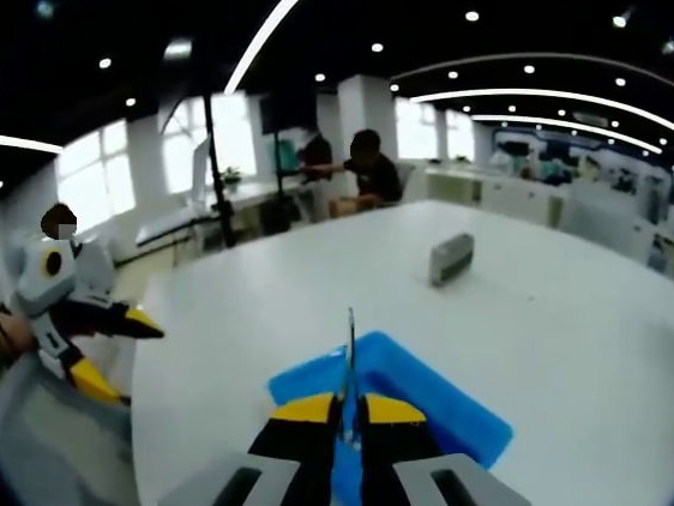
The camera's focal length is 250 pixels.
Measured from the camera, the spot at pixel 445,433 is 0.164 meters away.
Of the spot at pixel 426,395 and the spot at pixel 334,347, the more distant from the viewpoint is the spot at pixel 334,347.
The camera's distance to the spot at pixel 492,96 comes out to 3.850 meters.
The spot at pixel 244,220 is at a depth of 2.524 meters.
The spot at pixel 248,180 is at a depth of 3.853 meters.
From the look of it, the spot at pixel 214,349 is 0.307 meters from the camera.
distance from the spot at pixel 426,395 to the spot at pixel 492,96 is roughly 5.955 meters
